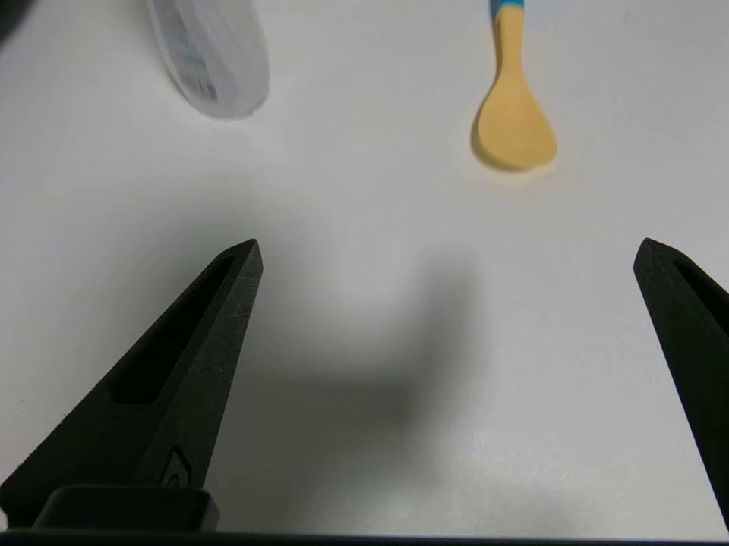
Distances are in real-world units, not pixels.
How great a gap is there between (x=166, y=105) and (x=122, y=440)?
0.198 meters

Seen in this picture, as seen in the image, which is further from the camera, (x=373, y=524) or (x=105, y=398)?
(x=373, y=524)

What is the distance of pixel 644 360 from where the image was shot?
0.687 ft

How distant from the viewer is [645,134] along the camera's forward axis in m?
0.261

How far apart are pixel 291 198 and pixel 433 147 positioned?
7.4 cm

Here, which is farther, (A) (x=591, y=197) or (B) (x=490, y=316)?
(A) (x=591, y=197)

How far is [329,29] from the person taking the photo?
0.263m

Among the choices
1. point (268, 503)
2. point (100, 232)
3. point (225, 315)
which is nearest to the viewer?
point (225, 315)

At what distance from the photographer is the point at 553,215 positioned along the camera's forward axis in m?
0.234

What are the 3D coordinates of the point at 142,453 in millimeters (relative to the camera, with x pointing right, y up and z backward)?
(-31, -25, -71)

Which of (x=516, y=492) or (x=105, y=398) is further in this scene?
(x=516, y=492)

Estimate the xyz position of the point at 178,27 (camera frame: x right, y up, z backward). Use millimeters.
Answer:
(-70, 93, -193)

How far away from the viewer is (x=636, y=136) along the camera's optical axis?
10.24 inches

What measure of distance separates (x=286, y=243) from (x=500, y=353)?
101mm

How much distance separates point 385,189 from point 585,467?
145 millimetres

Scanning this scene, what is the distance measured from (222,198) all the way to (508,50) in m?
0.169

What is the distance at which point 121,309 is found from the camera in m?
0.195

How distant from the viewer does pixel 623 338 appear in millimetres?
213

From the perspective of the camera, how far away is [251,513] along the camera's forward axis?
6.80 inches

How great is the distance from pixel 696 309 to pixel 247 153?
0.190 meters

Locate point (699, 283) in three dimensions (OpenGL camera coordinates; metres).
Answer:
(0.072, -0.002, -0.101)

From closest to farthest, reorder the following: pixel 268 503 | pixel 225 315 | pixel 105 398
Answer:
pixel 105 398 < pixel 225 315 < pixel 268 503

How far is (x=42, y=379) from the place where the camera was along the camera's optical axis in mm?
182
